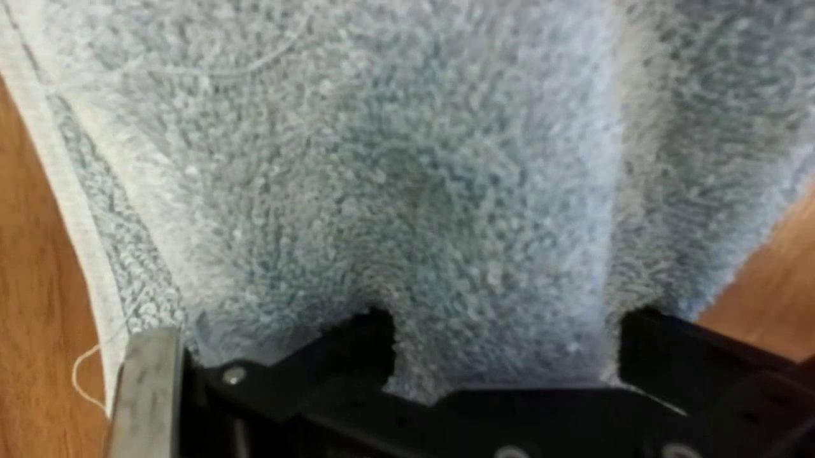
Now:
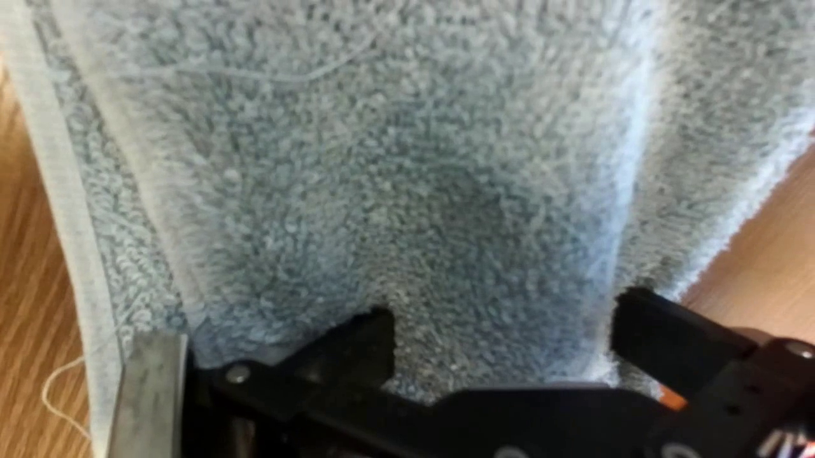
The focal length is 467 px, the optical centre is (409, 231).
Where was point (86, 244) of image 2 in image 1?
moved
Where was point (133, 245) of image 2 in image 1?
moved
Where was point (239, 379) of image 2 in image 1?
on the gripper
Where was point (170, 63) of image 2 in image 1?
moved
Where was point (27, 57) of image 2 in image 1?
moved
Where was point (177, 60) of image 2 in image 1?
moved
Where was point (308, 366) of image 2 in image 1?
on the gripper
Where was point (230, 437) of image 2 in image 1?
on the gripper
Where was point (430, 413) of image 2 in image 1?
on the gripper
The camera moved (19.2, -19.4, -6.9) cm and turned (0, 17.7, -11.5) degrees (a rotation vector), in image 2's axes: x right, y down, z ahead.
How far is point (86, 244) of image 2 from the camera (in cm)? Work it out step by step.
Same point in image 1: it moved, so can't triangulate
Estimated depth ≈ 10.8 cm
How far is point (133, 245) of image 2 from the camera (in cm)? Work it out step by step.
Same point in image 1: it moved, so can't triangulate
Estimated depth ≈ 11.1 cm
